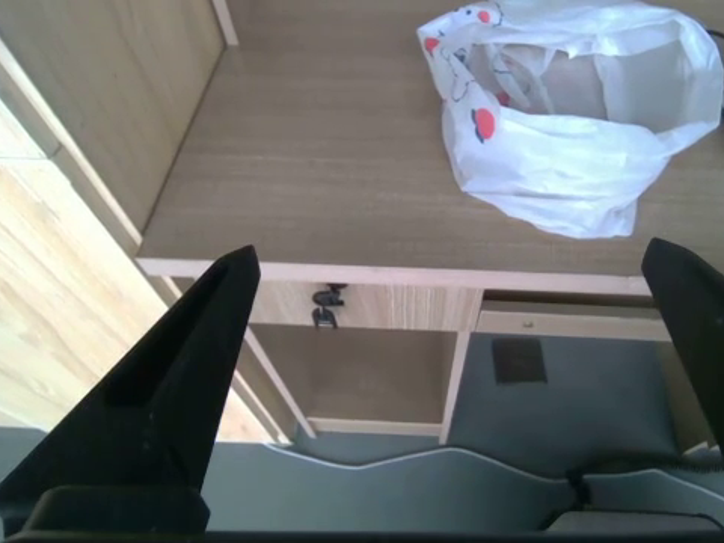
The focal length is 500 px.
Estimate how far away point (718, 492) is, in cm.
97.9
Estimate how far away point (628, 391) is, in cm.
109.5
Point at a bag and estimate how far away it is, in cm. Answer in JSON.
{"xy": [578, 83], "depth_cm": 55.6}
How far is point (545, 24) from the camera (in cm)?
51.8
